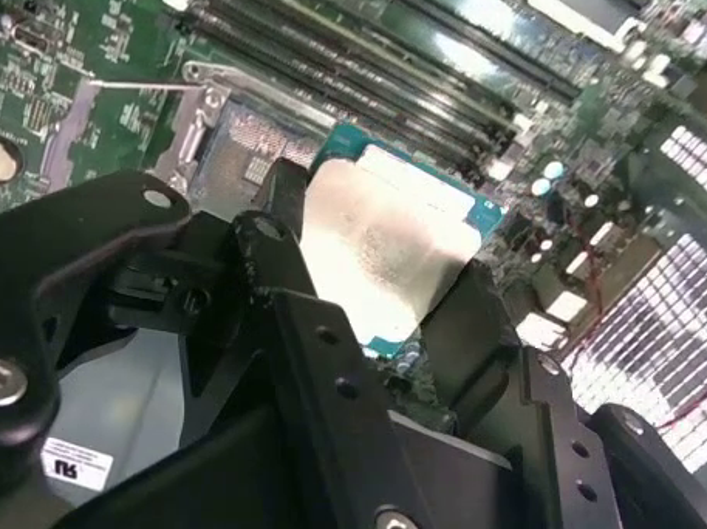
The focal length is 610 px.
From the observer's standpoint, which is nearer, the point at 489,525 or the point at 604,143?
the point at 489,525

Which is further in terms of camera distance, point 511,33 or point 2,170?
point 2,170

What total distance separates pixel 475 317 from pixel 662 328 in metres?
0.151

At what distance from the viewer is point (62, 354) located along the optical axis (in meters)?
0.093

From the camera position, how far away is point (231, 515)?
0.209ft

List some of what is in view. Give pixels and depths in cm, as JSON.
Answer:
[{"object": "cpu", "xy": [384, 251], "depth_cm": 14.5}]

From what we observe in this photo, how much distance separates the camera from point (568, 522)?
3.05 inches

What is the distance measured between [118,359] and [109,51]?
0.136m

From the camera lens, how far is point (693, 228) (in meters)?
0.257

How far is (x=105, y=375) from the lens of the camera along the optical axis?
0.268 metres

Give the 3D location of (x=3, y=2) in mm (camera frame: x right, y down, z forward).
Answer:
(-142, -106, 243)

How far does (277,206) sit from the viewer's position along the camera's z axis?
0.125m

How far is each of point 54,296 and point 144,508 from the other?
0.108 ft

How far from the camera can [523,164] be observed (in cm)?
28.5

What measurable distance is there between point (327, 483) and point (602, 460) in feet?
0.170

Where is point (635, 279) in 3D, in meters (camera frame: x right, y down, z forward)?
(0.126, 0.007, 0.276)

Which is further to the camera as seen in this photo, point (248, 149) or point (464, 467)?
point (248, 149)

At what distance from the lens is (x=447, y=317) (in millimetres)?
148
